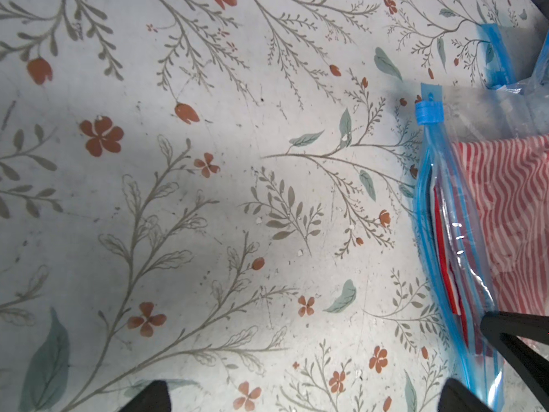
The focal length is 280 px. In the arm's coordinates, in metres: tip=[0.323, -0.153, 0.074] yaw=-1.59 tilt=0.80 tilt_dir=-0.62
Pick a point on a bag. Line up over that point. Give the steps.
Bag: pixel (536, 175)
Spot straight below the gripper: (248, 357)
Error right in the picture: about 0.259 m
Error up in the picture: about 0.128 m
Picture right, in the arm's axes = (cos(yaw), sin(yaw)) = (cos(-1.59), sin(-1.59)) = (-0.019, -1.000)
Picture up, in the arm's axes = (-sin(yaw), cos(yaw)) = (1.000, -0.019)
Move = error right * picture right + error up * picture up = 0.259 * (-0.019, -1.000) + 0.128 * (1.000, -0.019) = (0.123, -0.261) m
New position = tip + move = (0.323, -0.153) + (0.123, -0.261) = (0.446, -0.414) m
Distance to move = sqrt(0.123^2 + (-0.261)^2) = 0.289 m
Already lined up (within 0.02 m)? 0.289 >= 0.02, so no
